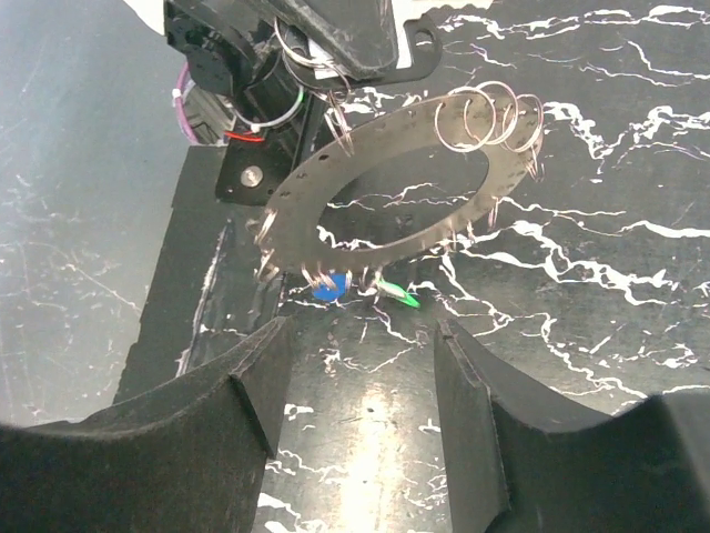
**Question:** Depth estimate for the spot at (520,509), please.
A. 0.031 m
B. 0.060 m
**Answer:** B.

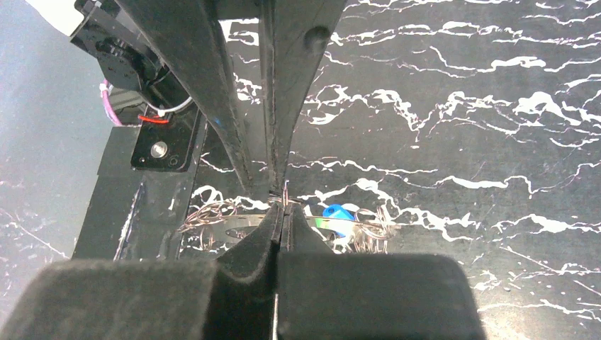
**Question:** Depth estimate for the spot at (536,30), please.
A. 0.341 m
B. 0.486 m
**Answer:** A.

